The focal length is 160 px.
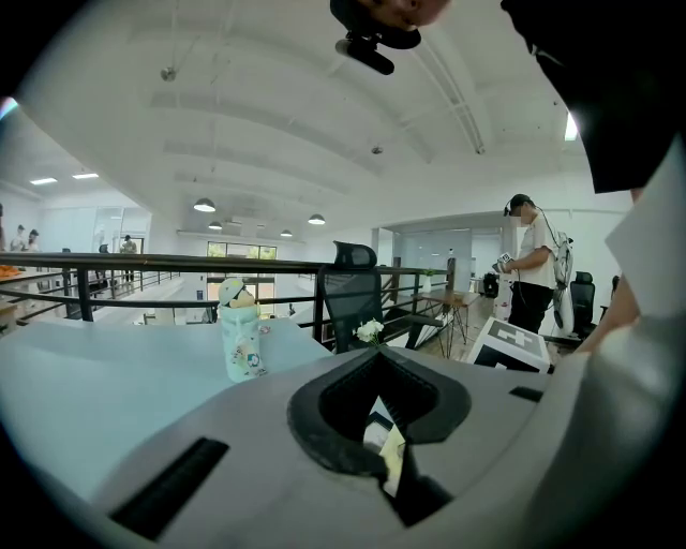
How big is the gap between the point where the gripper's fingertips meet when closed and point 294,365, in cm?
35.3

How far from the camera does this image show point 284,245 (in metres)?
6.22

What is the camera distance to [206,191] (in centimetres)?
397.8

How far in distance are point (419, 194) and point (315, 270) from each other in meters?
3.62

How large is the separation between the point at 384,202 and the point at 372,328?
13.763 ft

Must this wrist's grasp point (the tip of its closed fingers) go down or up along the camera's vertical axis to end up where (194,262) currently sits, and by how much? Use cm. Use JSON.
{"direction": "up", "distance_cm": 7.5}

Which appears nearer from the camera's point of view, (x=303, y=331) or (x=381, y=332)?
(x=303, y=331)

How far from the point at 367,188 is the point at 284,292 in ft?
15.11

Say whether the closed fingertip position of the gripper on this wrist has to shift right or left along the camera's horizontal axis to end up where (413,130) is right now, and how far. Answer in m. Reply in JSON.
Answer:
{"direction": "right", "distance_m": 1.458}

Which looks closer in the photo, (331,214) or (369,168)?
(369,168)

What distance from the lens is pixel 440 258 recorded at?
4.08 metres

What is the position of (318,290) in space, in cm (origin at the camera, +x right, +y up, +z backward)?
(-12.7, -15.5, -105.8)

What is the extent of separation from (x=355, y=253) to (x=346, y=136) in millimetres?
3343

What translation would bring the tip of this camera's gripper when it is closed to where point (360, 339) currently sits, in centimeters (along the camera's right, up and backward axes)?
(11.6, -34.3, -71.8)

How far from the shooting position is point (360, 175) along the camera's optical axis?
4303 mm

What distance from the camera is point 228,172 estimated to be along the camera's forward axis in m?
3.55

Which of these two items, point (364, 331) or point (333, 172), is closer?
point (364, 331)

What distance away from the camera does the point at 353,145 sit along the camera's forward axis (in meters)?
3.19

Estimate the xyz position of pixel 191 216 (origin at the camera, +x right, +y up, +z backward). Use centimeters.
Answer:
(-494.8, 171.5, -417.2)

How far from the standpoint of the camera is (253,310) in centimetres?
29.1

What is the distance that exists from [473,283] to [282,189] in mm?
6350

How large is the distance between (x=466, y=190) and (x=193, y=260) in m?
4.08

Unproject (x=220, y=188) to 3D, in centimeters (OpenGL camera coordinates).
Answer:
(-350.1, 234.5, -387.8)

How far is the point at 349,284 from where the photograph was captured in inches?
37.42

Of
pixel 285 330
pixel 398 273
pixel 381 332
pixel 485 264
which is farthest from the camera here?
pixel 485 264

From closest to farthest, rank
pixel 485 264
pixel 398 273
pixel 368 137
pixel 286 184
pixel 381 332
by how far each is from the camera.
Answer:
pixel 381 332 < pixel 398 273 < pixel 368 137 < pixel 485 264 < pixel 286 184

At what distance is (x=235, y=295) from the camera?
0.27 metres
